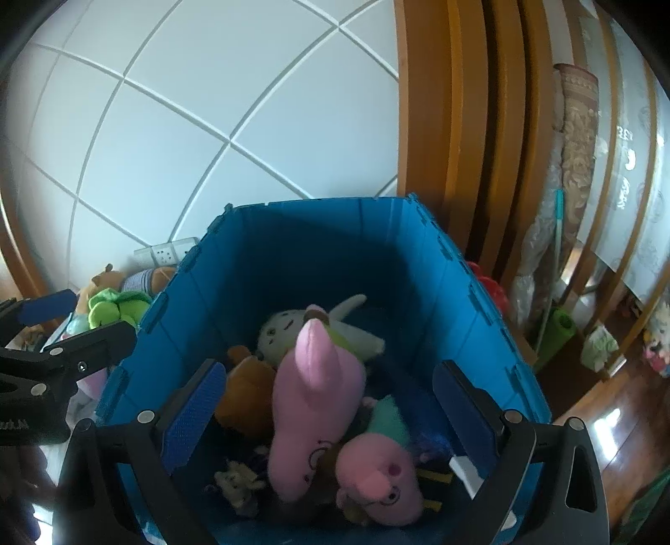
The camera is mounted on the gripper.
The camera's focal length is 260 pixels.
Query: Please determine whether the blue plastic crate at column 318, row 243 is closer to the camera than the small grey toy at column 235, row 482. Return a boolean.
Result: False
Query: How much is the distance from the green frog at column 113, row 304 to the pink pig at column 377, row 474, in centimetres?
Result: About 68.9 cm.
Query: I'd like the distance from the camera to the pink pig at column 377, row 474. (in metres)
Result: It's about 0.205 m away.
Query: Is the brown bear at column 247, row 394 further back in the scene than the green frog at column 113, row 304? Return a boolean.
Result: False
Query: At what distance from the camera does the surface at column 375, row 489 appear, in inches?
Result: Looks like 7.5 in.
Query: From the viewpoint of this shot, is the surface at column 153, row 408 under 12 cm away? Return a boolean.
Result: False
